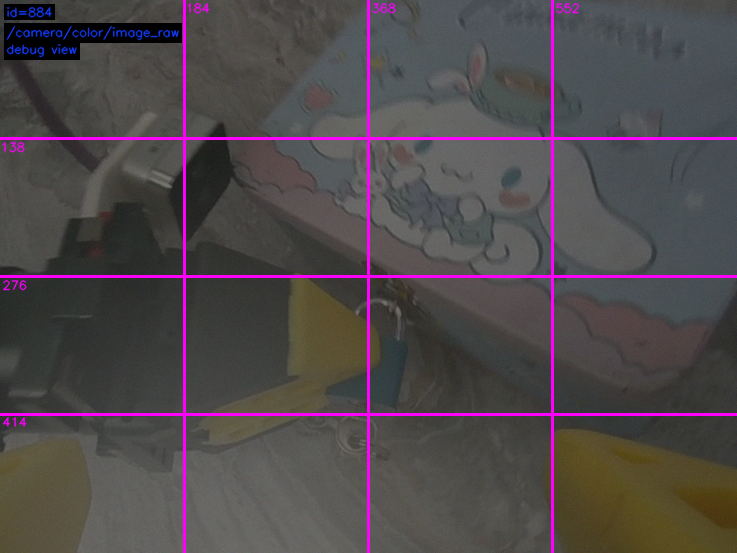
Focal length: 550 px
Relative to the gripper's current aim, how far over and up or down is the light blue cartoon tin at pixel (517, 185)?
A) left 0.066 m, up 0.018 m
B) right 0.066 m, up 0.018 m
B)
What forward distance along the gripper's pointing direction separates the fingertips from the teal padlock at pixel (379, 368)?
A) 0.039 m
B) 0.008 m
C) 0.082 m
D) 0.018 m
C)
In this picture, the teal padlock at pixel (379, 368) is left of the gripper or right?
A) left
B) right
B)
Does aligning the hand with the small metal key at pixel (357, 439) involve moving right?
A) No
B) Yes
B)
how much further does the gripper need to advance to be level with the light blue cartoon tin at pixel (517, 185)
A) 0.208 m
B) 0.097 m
B)
